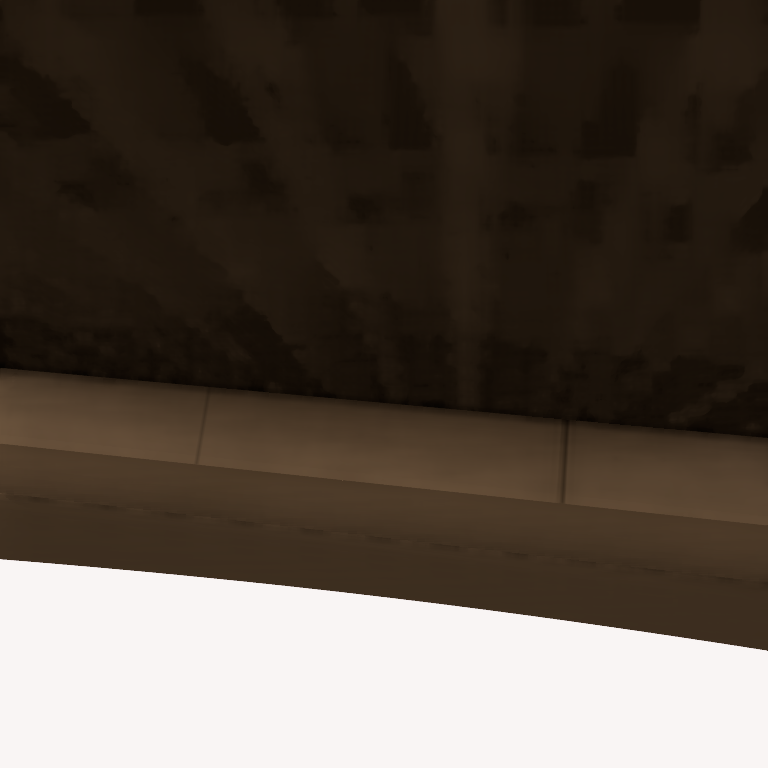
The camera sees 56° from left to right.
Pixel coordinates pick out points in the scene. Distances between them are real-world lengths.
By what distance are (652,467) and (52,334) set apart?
54.0 centimetres

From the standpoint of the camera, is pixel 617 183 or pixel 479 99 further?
pixel 617 183

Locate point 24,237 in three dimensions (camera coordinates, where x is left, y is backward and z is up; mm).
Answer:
(185, -369, 75)

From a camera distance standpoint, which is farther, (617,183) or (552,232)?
(552,232)

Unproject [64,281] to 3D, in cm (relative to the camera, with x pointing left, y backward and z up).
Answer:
(19.4, -43.6, 6.2)

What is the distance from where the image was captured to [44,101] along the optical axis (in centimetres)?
24.0

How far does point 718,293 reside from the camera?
1.103 ft

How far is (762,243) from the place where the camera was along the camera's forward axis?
281 millimetres

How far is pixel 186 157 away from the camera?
0.873 ft

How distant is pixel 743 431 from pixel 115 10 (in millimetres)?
620

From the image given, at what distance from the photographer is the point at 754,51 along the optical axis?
0.588 ft

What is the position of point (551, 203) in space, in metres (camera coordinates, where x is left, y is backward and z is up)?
(-0.063, -0.269, 0.068)

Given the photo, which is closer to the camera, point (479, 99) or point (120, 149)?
point (479, 99)

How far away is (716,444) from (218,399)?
0.48 meters

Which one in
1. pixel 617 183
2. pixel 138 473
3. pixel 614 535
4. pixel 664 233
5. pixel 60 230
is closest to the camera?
pixel 617 183

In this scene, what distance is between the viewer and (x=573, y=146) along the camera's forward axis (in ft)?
0.75

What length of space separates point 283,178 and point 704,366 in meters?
0.31

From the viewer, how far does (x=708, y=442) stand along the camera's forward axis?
0.67 m

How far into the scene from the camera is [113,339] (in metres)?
0.57

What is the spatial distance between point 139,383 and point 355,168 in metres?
0.55

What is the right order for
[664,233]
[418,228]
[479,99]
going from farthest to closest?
[418,228] → [664,233] → [479,99]

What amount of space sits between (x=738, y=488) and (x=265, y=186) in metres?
0.56

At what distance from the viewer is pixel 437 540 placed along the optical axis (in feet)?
2.22
